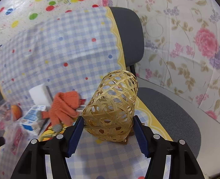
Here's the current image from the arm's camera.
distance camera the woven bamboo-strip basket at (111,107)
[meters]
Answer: 0.106 meters.
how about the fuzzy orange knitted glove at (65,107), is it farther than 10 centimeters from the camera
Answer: Yes.
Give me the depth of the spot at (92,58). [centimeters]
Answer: 31.1 centimeters.
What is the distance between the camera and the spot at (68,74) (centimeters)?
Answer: 30.8 centimeters.
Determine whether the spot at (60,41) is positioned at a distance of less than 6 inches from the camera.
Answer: No.
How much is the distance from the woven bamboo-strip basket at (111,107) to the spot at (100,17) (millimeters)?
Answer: 338 millimeters.
